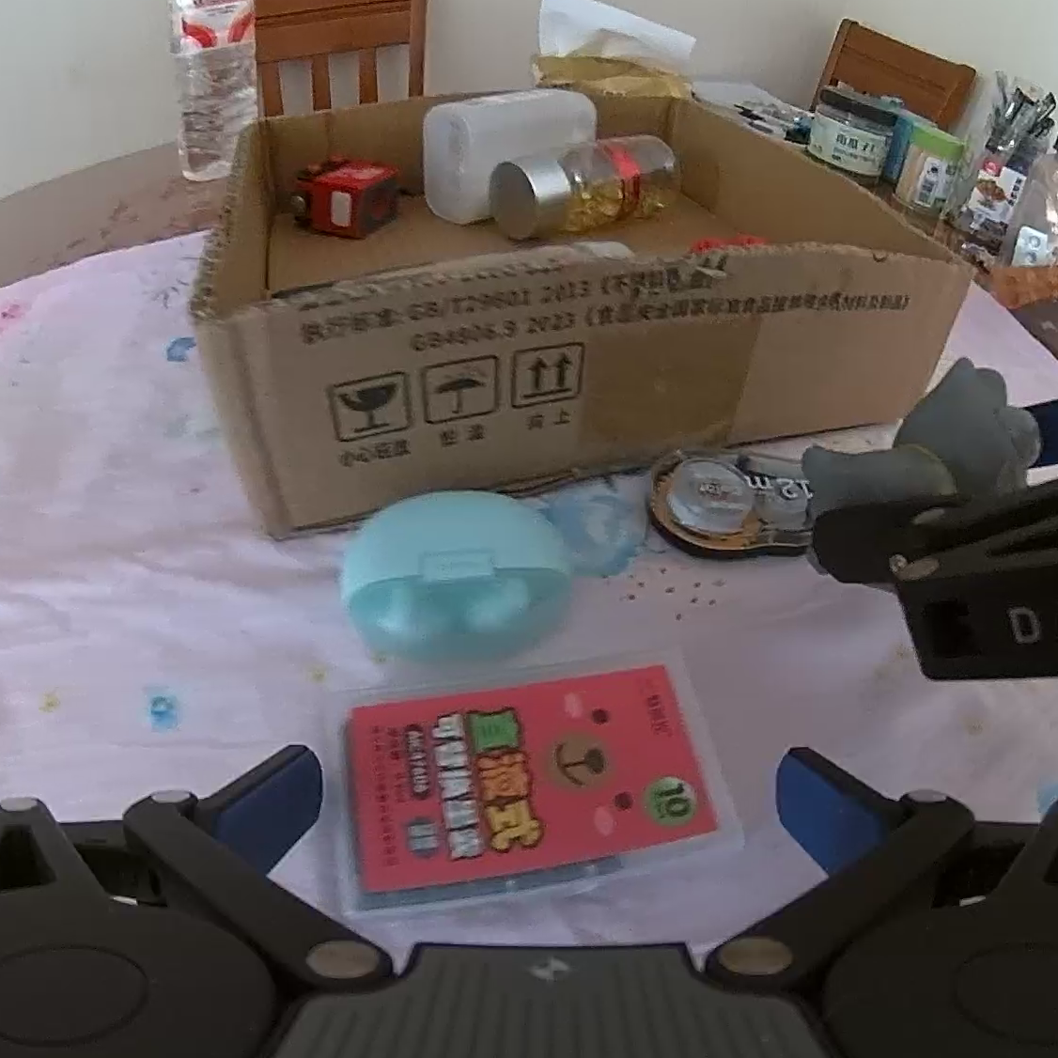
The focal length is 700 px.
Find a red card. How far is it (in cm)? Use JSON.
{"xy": [502, 780], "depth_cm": 14.8}
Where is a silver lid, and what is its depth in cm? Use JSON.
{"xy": [528, 191], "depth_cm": 27.3}
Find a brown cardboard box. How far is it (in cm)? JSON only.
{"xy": [366, 395], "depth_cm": 16.7}
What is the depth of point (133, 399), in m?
0.234
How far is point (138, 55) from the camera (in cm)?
76.1
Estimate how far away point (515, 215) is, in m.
0.289
